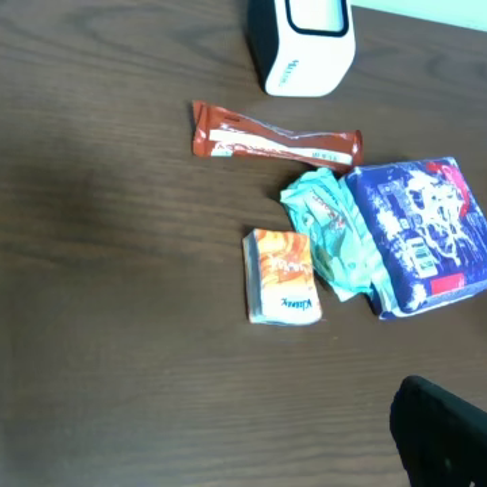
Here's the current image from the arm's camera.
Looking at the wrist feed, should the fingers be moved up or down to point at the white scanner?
up
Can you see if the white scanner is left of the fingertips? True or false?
false
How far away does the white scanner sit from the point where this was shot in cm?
40.5cm
